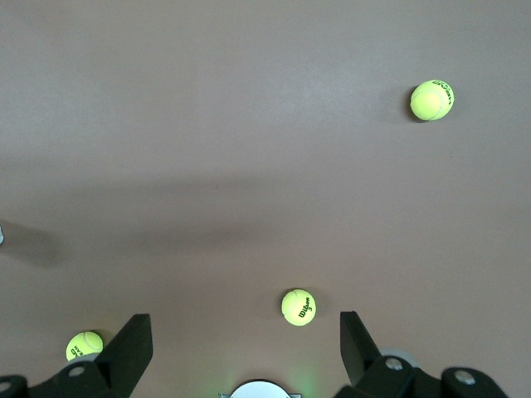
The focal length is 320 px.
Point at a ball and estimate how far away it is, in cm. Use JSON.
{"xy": [432, 99], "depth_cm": 52.6}
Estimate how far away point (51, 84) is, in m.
0.592
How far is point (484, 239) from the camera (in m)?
0.632
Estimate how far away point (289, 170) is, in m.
0.615
